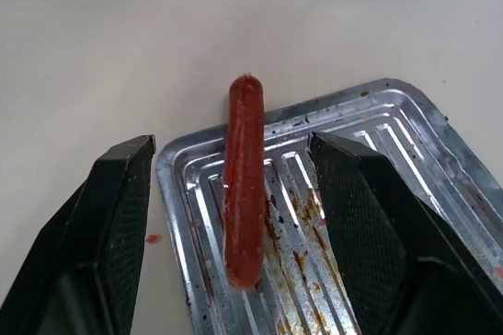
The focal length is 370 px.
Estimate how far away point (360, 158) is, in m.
0.075
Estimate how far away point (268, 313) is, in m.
0.134
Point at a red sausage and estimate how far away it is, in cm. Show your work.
Position in the image: (245, 144)
Endpoints: (244, 75), (244, 288)
Apparent size = 288 - 75 = 213 px
True size ≈ 8.9 cm
Distance = focal length * true size / apparent size = 370 * 8.9 / 213 = 15.5 cm
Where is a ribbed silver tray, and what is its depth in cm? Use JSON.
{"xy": [298, 299], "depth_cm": 13.7}
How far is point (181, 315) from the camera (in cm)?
13.4
